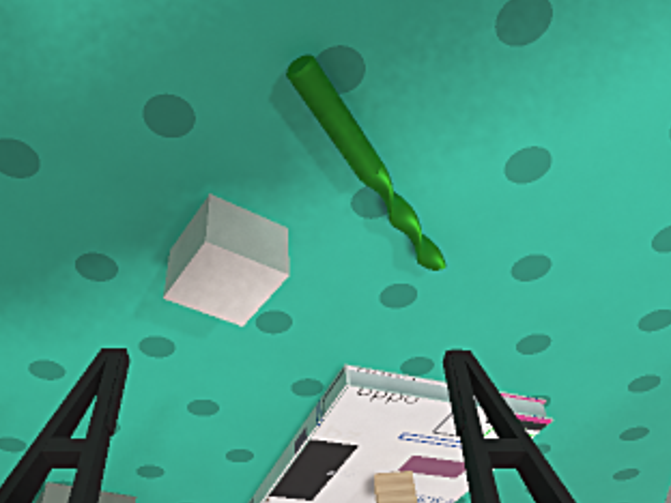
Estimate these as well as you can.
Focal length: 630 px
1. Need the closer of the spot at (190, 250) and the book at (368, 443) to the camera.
The closer one is the spot at (190, 250).
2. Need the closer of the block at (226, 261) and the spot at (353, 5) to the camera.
The closer one is the spot at (353, 5).
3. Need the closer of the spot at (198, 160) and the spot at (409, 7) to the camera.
The closer one is the spot at (409, 7).
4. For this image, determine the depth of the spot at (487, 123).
The depth is 0.218 meters.
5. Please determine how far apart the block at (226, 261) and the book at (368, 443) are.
Close to 0.173 meters.
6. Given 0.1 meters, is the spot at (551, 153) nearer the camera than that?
No
